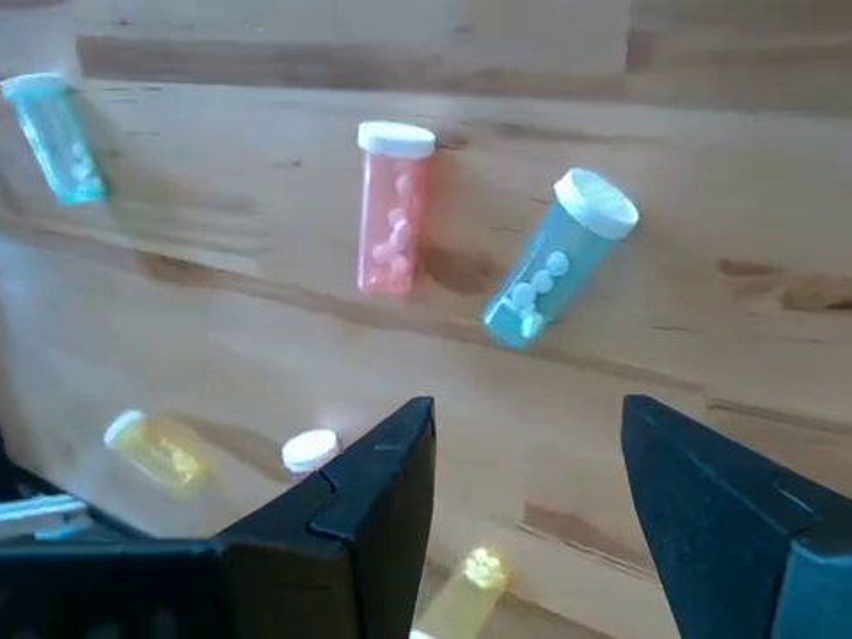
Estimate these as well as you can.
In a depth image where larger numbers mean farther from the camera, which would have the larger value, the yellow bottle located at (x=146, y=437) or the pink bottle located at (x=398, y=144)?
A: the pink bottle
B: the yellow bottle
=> B
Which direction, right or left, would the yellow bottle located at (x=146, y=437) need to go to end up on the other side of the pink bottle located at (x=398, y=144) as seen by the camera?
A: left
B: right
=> B
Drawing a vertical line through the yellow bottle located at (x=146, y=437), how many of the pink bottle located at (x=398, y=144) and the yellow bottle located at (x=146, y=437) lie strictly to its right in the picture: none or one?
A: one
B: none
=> A
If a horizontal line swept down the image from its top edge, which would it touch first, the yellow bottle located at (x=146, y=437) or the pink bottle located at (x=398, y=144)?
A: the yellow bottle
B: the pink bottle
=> B
